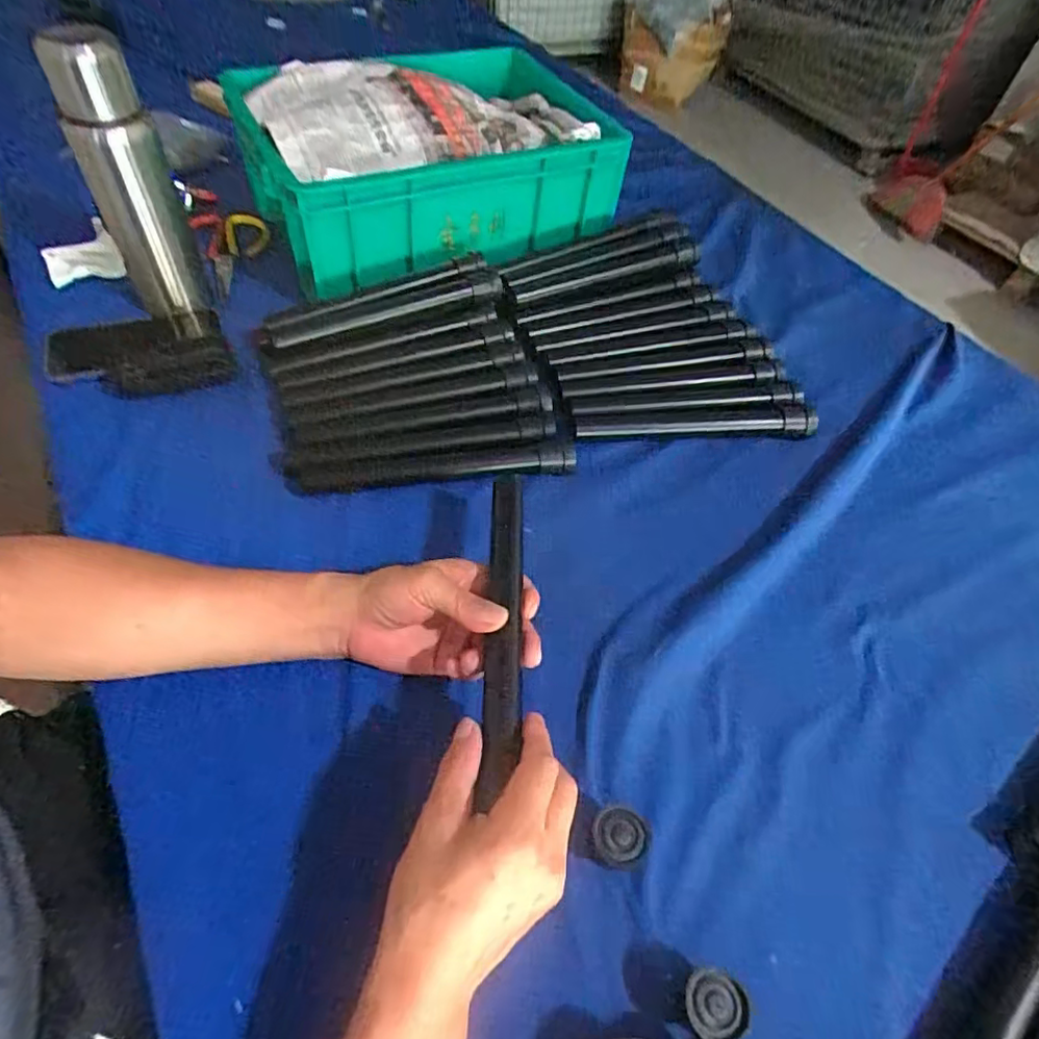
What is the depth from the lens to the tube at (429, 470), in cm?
57.0
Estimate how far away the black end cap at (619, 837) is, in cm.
38.8
